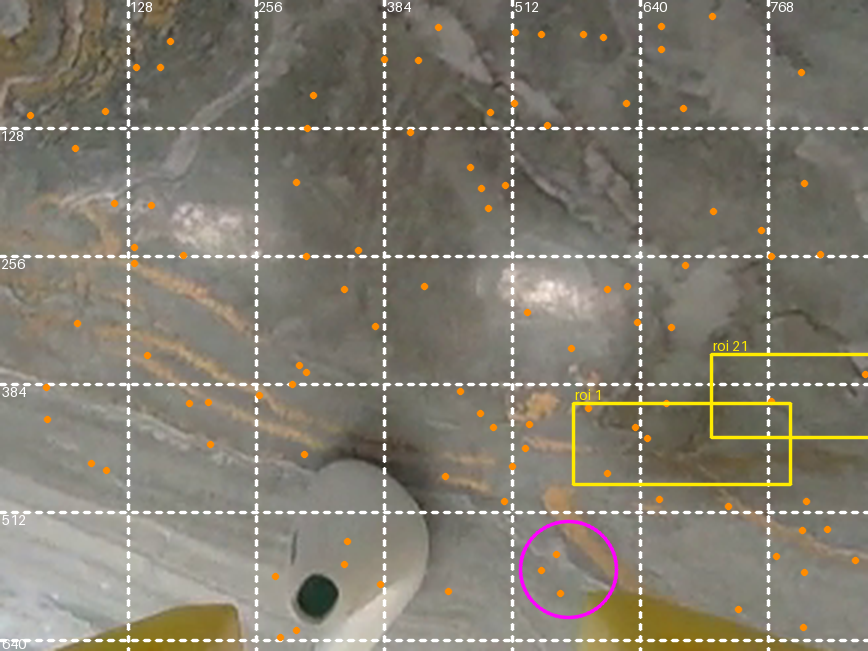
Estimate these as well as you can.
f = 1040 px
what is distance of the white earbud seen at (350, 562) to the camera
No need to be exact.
4 in
